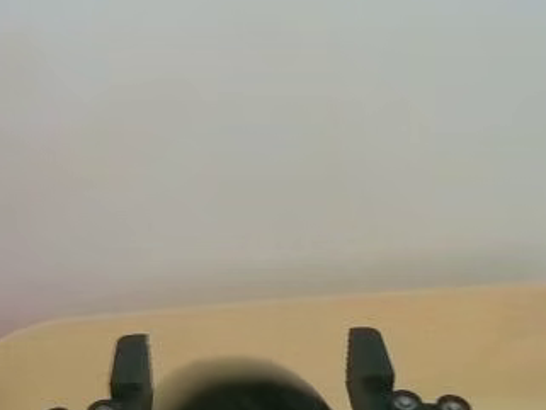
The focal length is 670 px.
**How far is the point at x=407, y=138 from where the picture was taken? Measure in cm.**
38.6 cm.

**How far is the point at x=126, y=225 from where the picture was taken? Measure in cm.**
40.5 cm.

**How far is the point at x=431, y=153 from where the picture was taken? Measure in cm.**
39.1 cm.

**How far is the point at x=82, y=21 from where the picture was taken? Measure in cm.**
35.1 cm.

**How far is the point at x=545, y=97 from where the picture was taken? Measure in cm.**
37.9 cm.

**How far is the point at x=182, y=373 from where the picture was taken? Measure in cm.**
37.0 cm.

